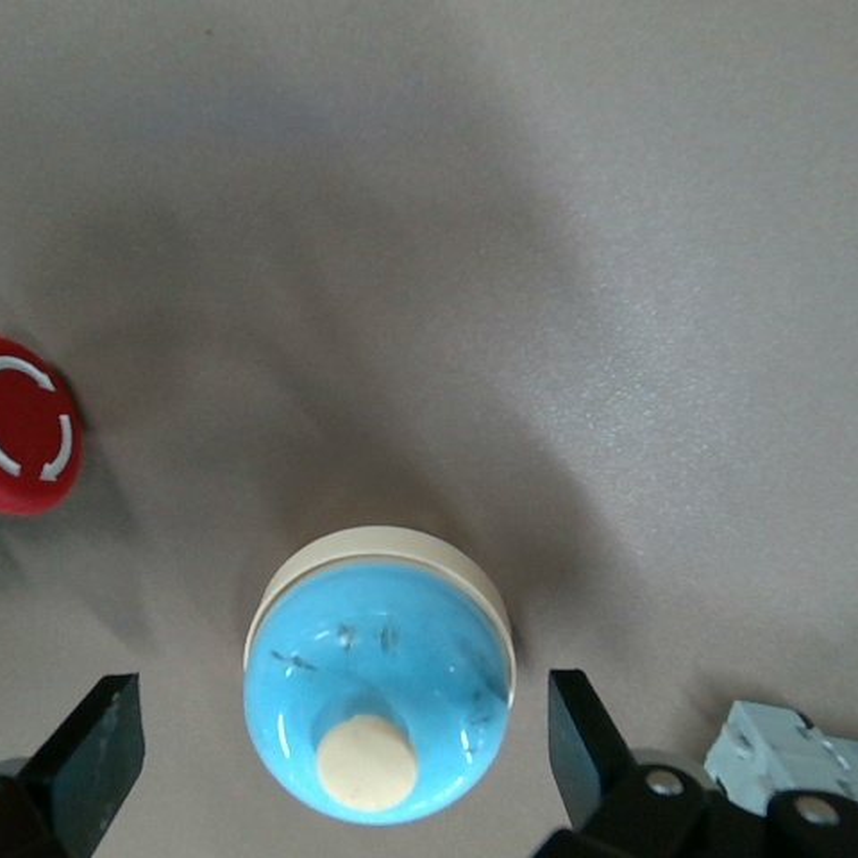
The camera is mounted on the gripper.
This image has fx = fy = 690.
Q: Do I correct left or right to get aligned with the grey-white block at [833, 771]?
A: Pretty sure it's right.
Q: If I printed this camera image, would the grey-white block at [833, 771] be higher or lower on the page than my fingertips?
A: The grey-white block at [833, 771] is lower in the camera image.
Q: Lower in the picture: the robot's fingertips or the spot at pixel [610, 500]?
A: The robot's fingertips are lower in the picture.
